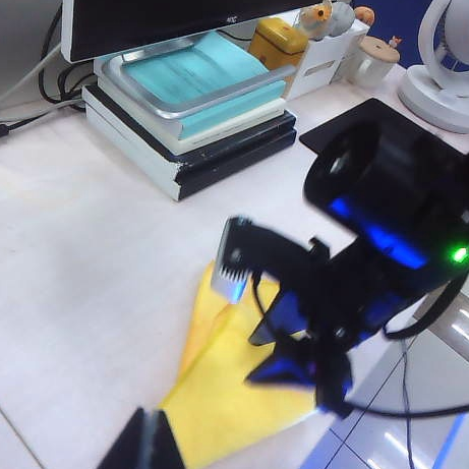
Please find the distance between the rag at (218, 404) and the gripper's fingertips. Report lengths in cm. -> About 36.0 cm.
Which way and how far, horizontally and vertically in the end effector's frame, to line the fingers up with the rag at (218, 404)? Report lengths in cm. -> Right: 2.9 cm; down: 27.1 cm.
